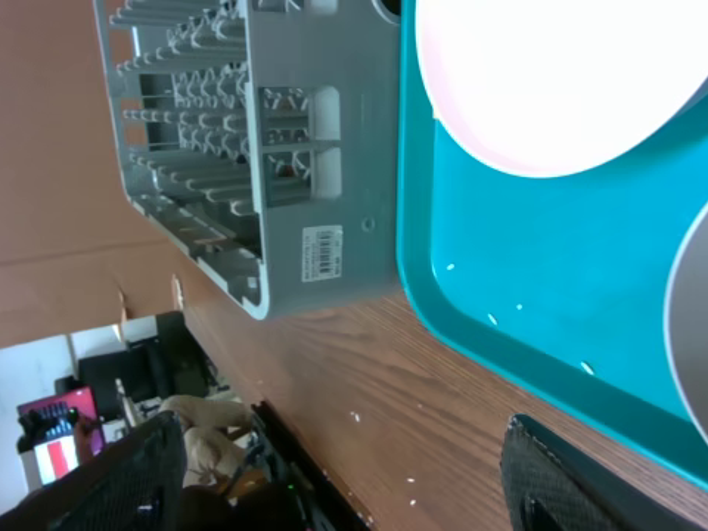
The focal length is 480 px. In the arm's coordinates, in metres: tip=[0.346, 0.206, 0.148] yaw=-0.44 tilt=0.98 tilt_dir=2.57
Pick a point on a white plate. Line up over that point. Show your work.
White plate: pixel (559, 75)
Where the gripper would land: (688, 287)
Error right in the picture ~ -0.062 m
Error up in the picture ~ 0.076 m
Picture right, in the arm's axes = (cos(yaw), sin(yaw)) = (cos(-0.44), sin(-0.44)) = (0.905, -0.426)
Picture up, in the arm's axes = (-sin(yaw), cos(yaw)) = (0.426, 0.905)
Move = error right * picture right + error up * picture up = -0.062 * (0.905, -0.426) + 0.076 * (0.426, 0.905) = (-0.024, 0.095) m
Goal = tip + move = (0.346, 0.206) + (-0.024, 0.095) = (0.322, 0.301) m
Distance to move = sqrt((-0.024)**2 + 0.095**2) = 0.098 m
Lined up before the move (within 0.02 m)? 0.098 >= 0.02, so no
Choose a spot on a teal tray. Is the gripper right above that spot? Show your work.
Teal tray: pixel (537, 255)
Where the gripper would land: (688, 287)
Error right in the picture ~ -0.065 m
Error up in the picture ~ -0.005 m, ignoring height (the point only appears above the landing spot because of the viewpoint)
Picture right, in the arm's axes = (cos(yaw), sin(yaw)) = (cos(-0.44), sin(-0.44)) = (0.905, -0.426)
Picture up, in the arm's axes = (-sin(yaw), cos(yaw)) = (0.426, 0.905)
Move = error right * picture right + error up * picture up = -0.065 * (0.905, -0.426) + (-0.005) * (0.426, 0.905) = (-0.061, 0.023) m
Goal = tip + move = (0.346, 0.206) + (-0.061, 0.023) = (0.285, 0.229) m
Distance to move = sqrt((-0.061)**2 + 0.023**2) = 0.065 m
Lined up (within 0.02 m)? 0.065 >= 0.02, so no
